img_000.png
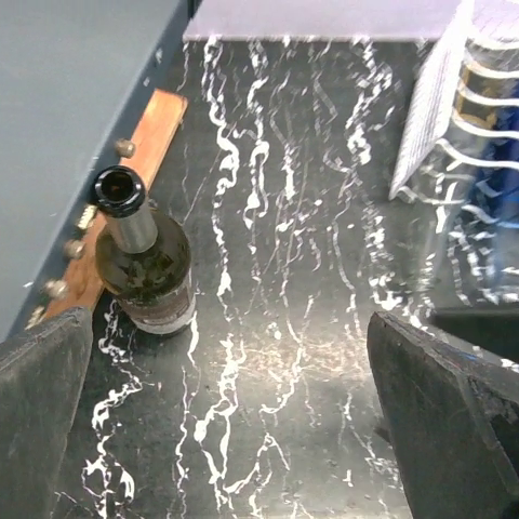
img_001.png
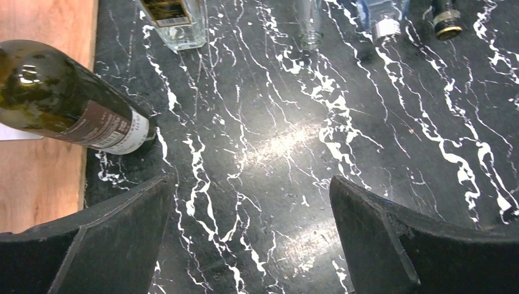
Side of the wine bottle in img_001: left.
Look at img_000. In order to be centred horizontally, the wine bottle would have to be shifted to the right.
